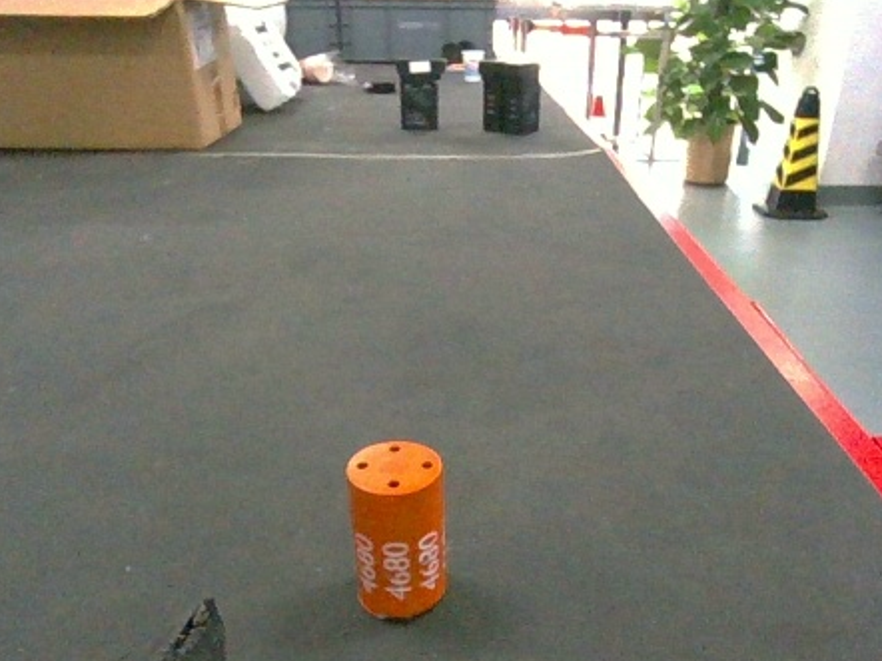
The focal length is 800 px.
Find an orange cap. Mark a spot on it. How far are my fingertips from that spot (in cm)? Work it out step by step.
Where the fingertips would meet: at (552, 604), depth ≈ 10.1 cm
Orange cap: at (398, 532), depth ≈ 36.7 cm
Ahead = object depth − fingertip depth = 36.7 − 10.1 = 26.6 cm
Right of the fingertips ≈ -4.7 cm
Down from the fingertips ≈ 2.7 cm
Straight-line distance = √(ahead² + right² + down²) = √(26.6² + (-4.7)² + 2.7²) = 27.1 cm
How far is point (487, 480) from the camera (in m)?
0.507
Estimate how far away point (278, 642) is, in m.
0.381
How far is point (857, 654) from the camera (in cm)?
37.6
